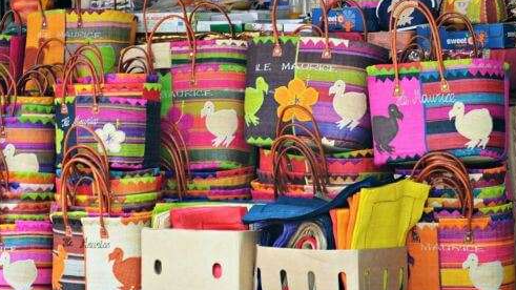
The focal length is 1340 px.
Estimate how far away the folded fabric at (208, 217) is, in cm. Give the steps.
Edges: (169, 217), (244, 217)
Physical size ≈ 32.1 cm
Apparent size = 244 - 169 = 75 px
Depth = focal length × physical size / apparent size = 1340 × 32.1 / 75 = 573.5 cm
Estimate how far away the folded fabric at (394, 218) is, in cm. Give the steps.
Edges: (356, 207), (425, 206)
Physical size ≈ 28.0 cm
Apparent size = √((425 - 356)² + (207 - 206)²) = 69 px
Depth = focal length × physical size / apparent size = 1340 × 28.0 / 69 = 543.8 cm
